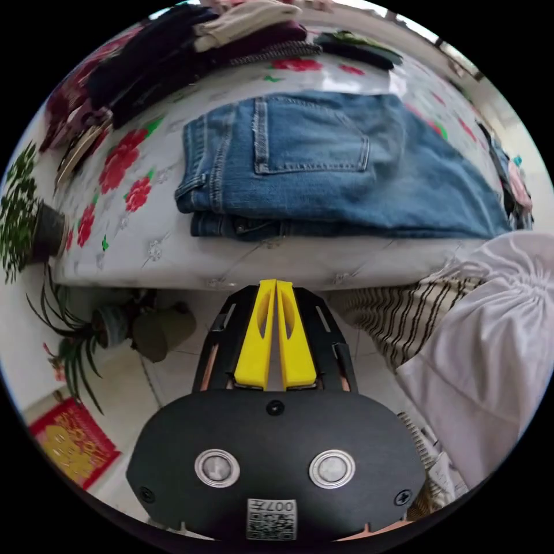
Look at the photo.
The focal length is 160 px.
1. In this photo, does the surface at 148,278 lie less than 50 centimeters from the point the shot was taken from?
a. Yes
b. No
a
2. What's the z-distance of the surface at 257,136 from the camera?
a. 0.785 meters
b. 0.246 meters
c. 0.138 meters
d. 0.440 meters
c
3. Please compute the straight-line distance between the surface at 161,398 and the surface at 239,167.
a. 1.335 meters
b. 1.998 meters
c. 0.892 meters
b
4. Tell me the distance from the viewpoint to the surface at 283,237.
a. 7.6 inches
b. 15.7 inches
a
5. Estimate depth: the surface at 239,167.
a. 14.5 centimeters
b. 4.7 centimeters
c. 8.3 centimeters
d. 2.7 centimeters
a
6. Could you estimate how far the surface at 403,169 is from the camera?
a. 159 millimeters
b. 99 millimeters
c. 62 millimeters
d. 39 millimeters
a
